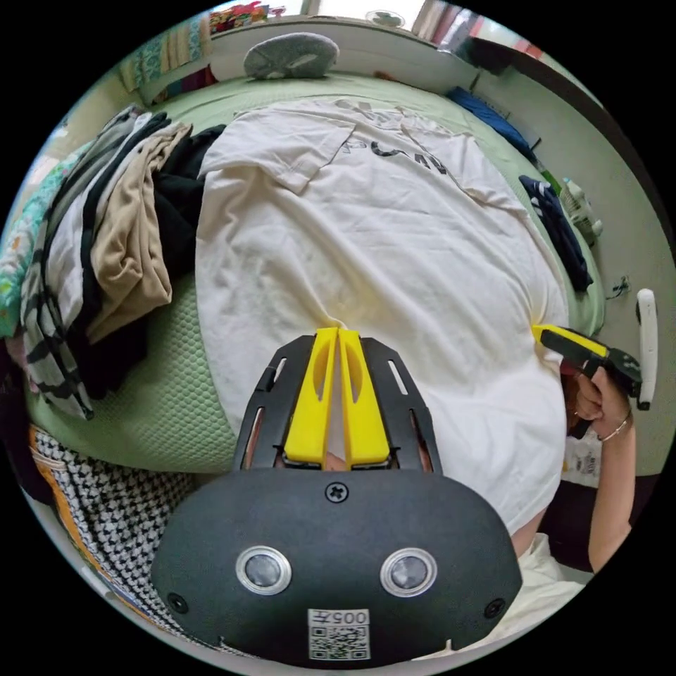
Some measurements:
[request] What's the camera-distance offset of pixel x=464, y=293 beyond pixel x=367, y=408 (cm)?
[reply] About 8.3cm.
[request] What's the spatial distance between pixel x=467, y=322 and pixel x=261, y=221 (cm)?
[reply] About 20.2cm.
[request] From where this photo was taken, how far away is pixel x=429, y=361 (cm)?
[reply] About 15.5cm.
[request] whats closer to the camera pixel x=467, y=322 or pixel x=222, y=329
[reply] Pixel x=222, y=329.
[request] What distance separates pixel x=413, y=365 from the camera (cm)?
[reply] About 15.5cm.
[request] Along the viewing direction, how far away is pixel x=261, y=221 (cm)?
[reply] About 14.2cm.
